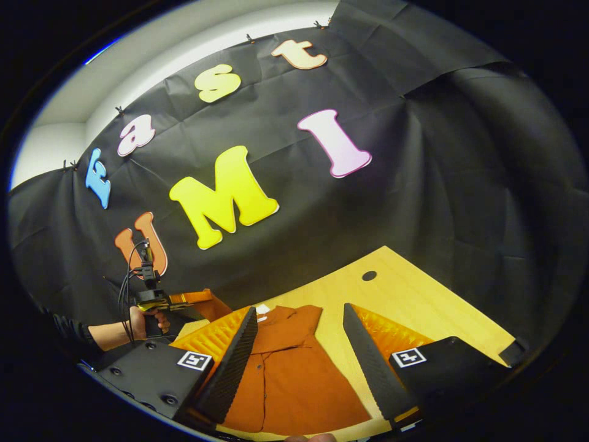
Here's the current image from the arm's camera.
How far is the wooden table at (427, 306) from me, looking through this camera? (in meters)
Approximately 0.386 meters
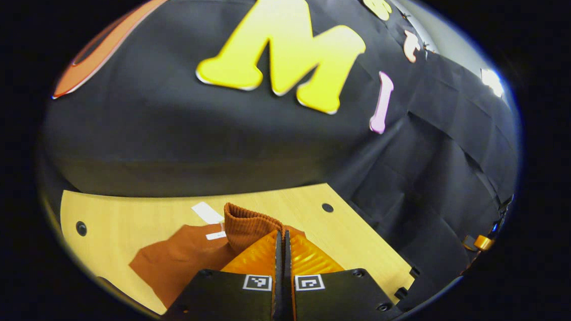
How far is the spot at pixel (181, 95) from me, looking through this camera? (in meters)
Approximately 0.187 meters
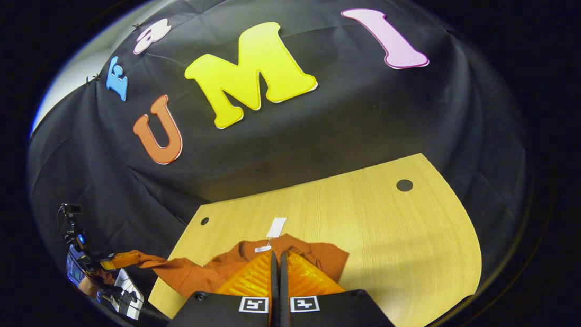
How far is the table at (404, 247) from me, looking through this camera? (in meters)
Approximately 0.302 meters
